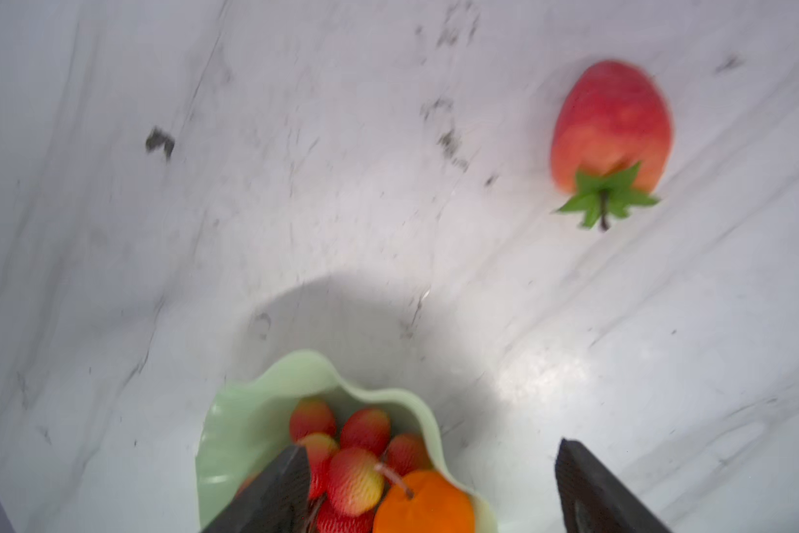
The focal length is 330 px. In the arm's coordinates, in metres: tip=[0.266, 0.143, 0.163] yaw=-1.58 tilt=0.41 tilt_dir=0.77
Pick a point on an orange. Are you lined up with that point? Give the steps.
Orange: at (423, 528)
Where the gripper would land: (487, 309)
Offset right in the image ~ -0.024 m
Offset up in the image ~ -0.100 m
Image right, in the arm's axes = (cos(yaw), sin(yaw)) = (cos(-1.58), sin(-1.58)) = (-0.009, -1.000)
Image up, in the arm's axes = (-sin(yaw), cos(yaw)) = (1.000, -0.009)
Move = offset right * image right + offset up * image up = -0.024 * (-0.009, -1.000) + (-0.100) * (1.000, -0.009) = (-0.100, 0.025) m
Target = tip + move = (0.266, 0.143) + (-0.100, 0.025) = (0.166, 0.168) m
Length of the move = sqrt((-0.100)**2 + 0.025**2) = 0.103 m
Lined up (within 0.02 m)? 0.103 >= 0.02, so no
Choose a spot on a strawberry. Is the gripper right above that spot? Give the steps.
Strawberry: at (364, 432)
Where the gripper would land: (487, 309)
Offset right in the image ~ -0.081 m
Offset up in the image ~ -0.083 m
Image right, in the arm's axes = (cos(yaw), sin(yaw)) = (cos(-1.58), sin(-1.58)) = (-0.009, -1.000)
Image up, in the arm's axes = (-sin(yaw), cos(yaw)) = (1.000, -0.009)
Move = offset right * image right + offset up * image up = -0.081 * (-0.009, -1.000) + (-0.083) * (1.000, -0.009) = (-0.082, 0.082) m
Target = tip + move = (0.266, 0.143) + (-0.082, 0.082) = (0.184, 0.225) m
Length of the move = sqrt((-0.082)**2 + 0.082**2) = 0.116 m
Lined up (within 0.02 m)? 0.116 >= 0.02, so no
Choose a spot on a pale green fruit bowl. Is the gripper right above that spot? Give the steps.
Pale green fruit bowl: at (244, 436)
Where the gripper would land: (487, 309)
Offset right in the image ~ -0.176 m
Offset up in the image ~ -0.095 m
Image right, in the arm's axes = (cos(yaw), sin(yaw)) = (cos(-1.58), sin(-1.58)) = (-0.009, -1.000)
Image up, in the arm's axes = (-sin(yaw), cos(yaw)) = (1.000, -0.009)
Move = offset right * image right + offset up * image up = -0.176 * (-0.009, -1.000) + (-0.095) * (1.000, -0.009) = (-0.093, 0.177) m
Target = tip + move = (0.266, 0.143) + (-0.093, 0.177) = (0.173, 0.320) m
Length of the move = sqrt((-0.093)**2 + 0.177**2) = 0.200 m
Lined up (within 0.02 m)? 0.200 >= 0.02, so no
